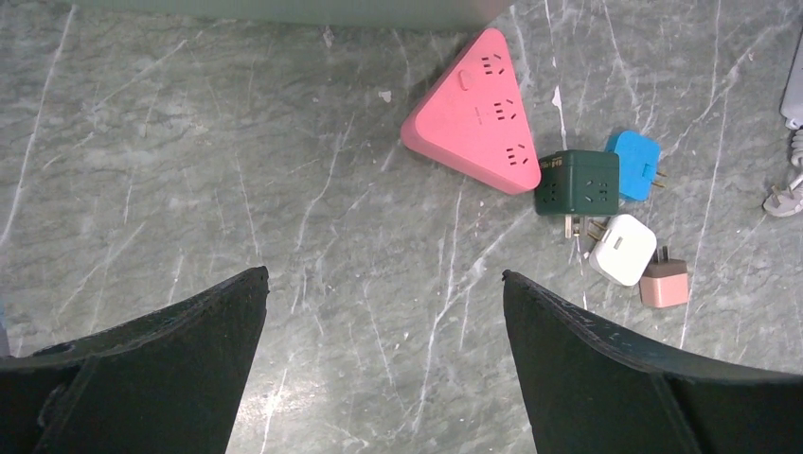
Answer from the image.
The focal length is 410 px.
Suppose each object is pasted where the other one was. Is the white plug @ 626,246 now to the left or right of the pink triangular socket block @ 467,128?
left

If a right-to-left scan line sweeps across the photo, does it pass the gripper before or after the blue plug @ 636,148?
after

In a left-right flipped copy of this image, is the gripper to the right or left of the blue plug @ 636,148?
right

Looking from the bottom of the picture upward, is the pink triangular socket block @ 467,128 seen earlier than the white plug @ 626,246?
no

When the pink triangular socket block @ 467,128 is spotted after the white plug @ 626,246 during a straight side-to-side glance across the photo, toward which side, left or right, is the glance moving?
left

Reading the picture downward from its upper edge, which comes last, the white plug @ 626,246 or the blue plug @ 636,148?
the white plug

